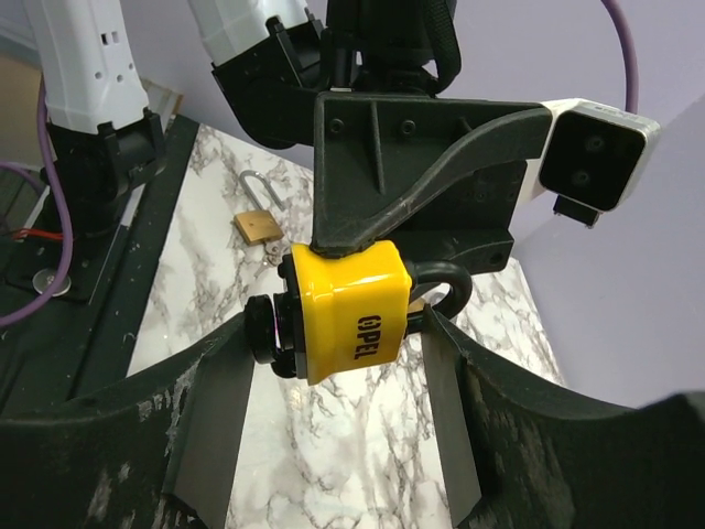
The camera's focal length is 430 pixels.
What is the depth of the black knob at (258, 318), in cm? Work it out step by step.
Physical span ≈ 2.3 cm
Endpoints: (257, 295), (262, 362)
Span in pixels = √((262 - 257)² + (362 - 295)²) = 67 px
Depth = focal length · physical span / span in pixels = 430 · 2.3 / 67 = 14.8 cm
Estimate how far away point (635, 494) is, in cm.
4.3
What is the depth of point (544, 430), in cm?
5.5
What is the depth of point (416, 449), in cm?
52.2
